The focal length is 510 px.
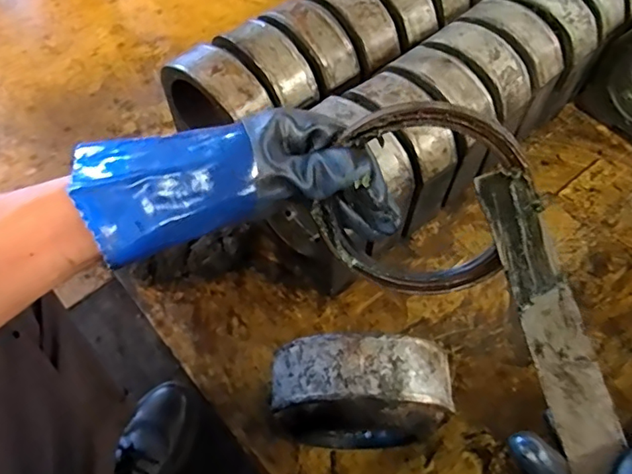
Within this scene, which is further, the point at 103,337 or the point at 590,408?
the point at 103,337

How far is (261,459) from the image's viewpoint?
0.766 metres

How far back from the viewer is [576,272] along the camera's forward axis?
94.2 centimetres

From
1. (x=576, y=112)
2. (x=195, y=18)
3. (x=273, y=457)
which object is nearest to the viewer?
(x=273, y=457)

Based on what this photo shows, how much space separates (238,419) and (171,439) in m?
0.104

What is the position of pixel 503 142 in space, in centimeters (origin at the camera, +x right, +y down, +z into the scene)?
(12.7, -6.4, 34.7)

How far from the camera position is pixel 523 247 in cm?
32.9

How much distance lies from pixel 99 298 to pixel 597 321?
34.68 inches

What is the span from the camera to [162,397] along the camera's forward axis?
778 millimetres

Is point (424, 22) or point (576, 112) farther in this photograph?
point (576, 112)

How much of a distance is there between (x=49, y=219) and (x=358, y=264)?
22.7 centimetres

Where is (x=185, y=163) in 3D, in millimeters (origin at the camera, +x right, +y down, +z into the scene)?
(-85, -48, 337)

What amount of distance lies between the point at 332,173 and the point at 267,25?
670mm

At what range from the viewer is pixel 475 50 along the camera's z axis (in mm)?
895

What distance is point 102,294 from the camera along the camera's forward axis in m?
0.922

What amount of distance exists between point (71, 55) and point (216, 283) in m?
0.778

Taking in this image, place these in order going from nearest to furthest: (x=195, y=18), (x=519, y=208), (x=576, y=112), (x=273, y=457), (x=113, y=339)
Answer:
(x=519, y=208), (x=273, y=457), (x=113, y=339), (x=576, y=112), (x=195, y=18)

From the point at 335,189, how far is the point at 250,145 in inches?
2.55

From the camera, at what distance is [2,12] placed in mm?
1371

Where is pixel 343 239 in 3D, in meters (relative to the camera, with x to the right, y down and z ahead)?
(0.022, 0.002, 0.415)

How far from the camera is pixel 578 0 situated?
3.162ft

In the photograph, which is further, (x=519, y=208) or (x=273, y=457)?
(x=273, y=457)

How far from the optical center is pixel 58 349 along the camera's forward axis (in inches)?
18.66
